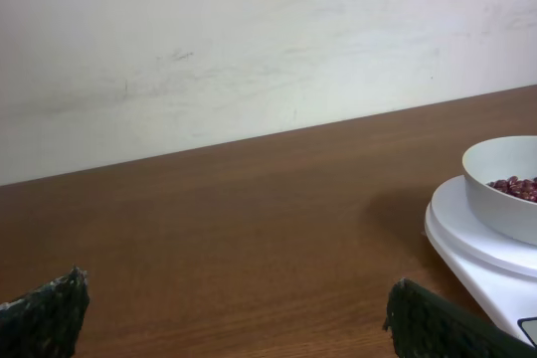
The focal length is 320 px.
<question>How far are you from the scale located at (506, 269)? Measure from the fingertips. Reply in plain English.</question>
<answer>Roughly 10.3 inches.</answer>
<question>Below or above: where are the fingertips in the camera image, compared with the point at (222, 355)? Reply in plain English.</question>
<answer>In the camera image, the fingertips are above the point at (222, 355).</answer>
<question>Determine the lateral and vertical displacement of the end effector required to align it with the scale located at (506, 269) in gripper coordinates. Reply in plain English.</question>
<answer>Move 8.1 inches right and 4.0 inches down.</answer>
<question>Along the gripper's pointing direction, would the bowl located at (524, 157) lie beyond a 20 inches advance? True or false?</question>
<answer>False.</answer>
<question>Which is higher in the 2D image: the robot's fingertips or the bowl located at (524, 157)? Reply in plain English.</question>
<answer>The bowl located at (524, 157) is higher in the 2D image.</answer>
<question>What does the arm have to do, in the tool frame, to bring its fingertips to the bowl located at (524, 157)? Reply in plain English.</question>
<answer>Shift 10.6 inches right, 1.7 inches down and 8.4 inches forward.</answer>
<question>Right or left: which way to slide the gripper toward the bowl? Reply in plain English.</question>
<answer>I'm going with right.</answer>
